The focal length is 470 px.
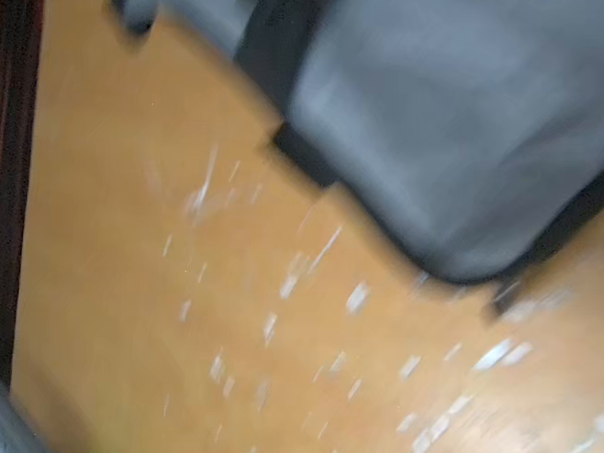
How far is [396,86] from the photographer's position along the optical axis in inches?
7.02

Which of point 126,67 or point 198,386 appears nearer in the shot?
point 198,386

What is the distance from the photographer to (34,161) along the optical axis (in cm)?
55.5

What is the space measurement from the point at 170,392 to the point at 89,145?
8.68 inches

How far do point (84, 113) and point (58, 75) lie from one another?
0.246 feet

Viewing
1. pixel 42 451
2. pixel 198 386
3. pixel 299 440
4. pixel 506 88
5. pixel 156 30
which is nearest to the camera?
pixel 506 88

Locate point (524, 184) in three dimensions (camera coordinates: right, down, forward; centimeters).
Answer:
(7.5, -1.4, 14.6)

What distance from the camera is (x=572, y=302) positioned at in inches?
5.73

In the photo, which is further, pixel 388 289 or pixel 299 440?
pixel 299 440

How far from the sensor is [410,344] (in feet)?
0.644

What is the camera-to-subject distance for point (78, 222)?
0.467 meters

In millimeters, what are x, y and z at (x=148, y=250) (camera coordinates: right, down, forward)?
(-106, 17, 373)

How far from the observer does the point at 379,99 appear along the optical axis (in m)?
0.185

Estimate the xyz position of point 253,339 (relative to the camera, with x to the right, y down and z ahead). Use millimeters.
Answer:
(-25, 60, 279)

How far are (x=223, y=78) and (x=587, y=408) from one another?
0.260 metres

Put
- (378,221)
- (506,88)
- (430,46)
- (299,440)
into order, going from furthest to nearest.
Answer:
(299,440)
(378,221)
(430,46)
(506,88)

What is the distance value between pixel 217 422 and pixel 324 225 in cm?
14.6

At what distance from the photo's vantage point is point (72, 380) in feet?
1.551

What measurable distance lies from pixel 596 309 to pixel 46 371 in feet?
1.710

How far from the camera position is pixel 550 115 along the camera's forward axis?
0.445 ft

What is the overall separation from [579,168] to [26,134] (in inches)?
25.20

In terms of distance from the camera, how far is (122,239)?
40.3 centimetres
